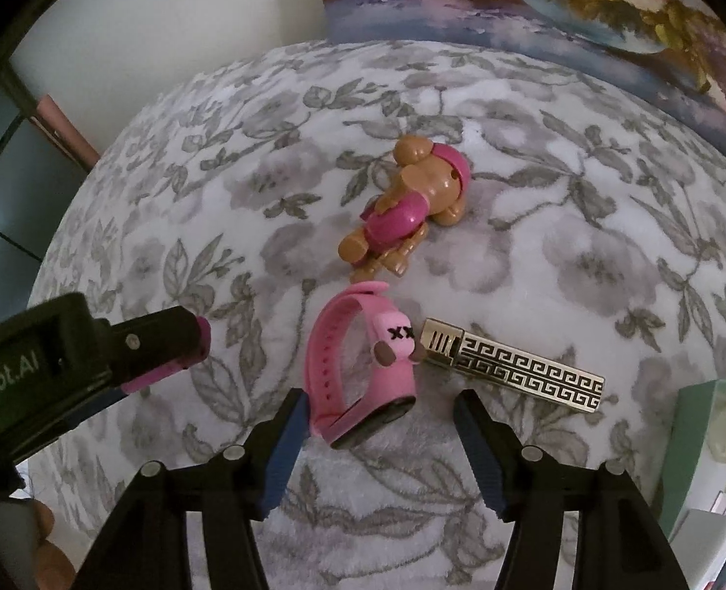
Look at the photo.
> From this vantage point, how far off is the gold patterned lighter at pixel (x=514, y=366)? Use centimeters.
Approximately 10.2 cm.
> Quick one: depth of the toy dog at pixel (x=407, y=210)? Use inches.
Close to 4.8 in.
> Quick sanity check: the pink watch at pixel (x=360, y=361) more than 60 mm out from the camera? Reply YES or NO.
YES
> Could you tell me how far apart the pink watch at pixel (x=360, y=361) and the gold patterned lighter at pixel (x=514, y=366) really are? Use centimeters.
Approximately 6.8 cm.
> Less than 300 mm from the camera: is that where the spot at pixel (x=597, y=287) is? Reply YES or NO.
YES
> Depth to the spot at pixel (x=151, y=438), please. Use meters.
Roughly 0.145 m from the viewpoint.
